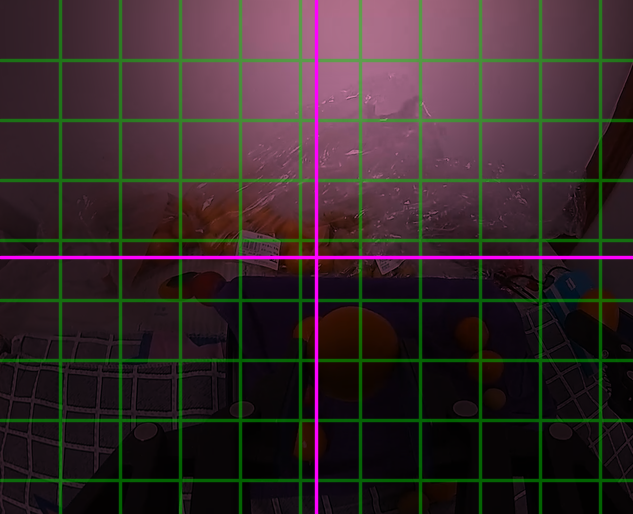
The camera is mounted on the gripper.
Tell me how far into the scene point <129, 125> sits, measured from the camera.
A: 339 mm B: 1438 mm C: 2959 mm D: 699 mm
A
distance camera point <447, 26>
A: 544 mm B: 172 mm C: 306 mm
C
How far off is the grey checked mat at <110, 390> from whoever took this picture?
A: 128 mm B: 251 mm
B
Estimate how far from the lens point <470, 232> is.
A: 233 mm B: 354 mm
B
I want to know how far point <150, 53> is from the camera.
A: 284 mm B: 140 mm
A
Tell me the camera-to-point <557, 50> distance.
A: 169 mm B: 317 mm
B
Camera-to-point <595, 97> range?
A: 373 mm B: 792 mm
A
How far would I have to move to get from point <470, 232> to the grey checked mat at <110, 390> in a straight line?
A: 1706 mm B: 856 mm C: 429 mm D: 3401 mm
C
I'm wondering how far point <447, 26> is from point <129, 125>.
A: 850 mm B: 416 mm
B
